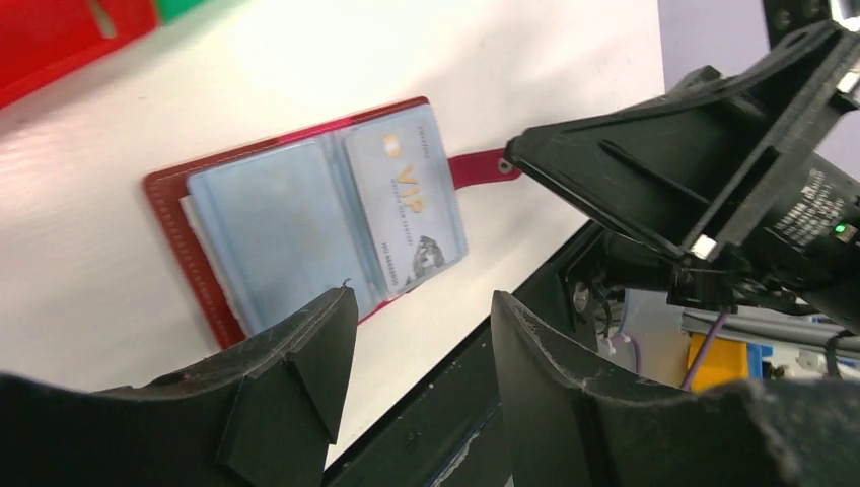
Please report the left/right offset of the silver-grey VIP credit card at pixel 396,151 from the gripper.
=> left by 1.9cm
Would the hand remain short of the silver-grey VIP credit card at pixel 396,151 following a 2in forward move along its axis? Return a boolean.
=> true
